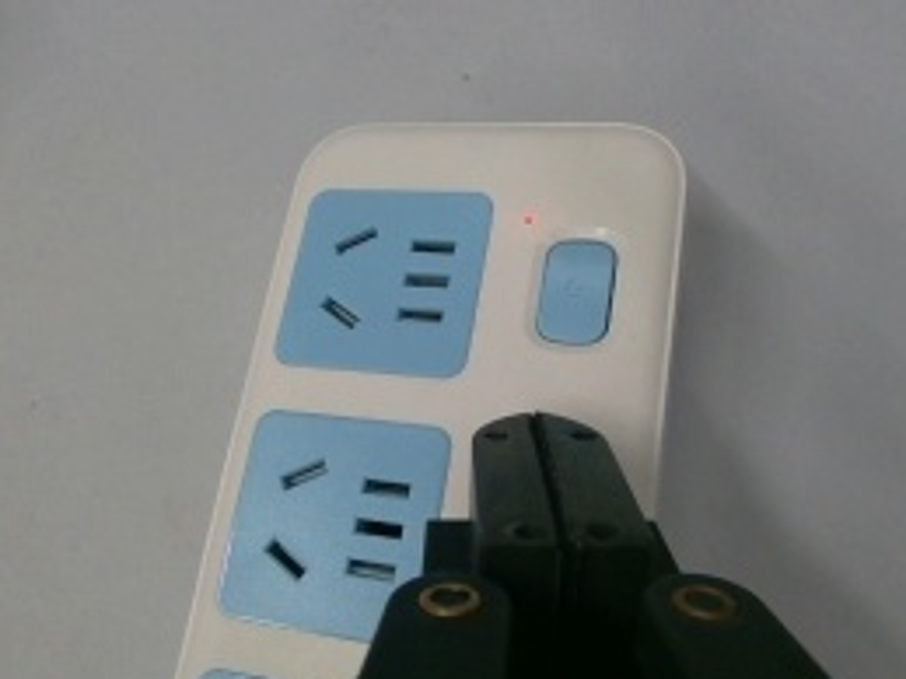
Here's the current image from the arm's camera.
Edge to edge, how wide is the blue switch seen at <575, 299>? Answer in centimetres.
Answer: Looks like 1.1 cm.
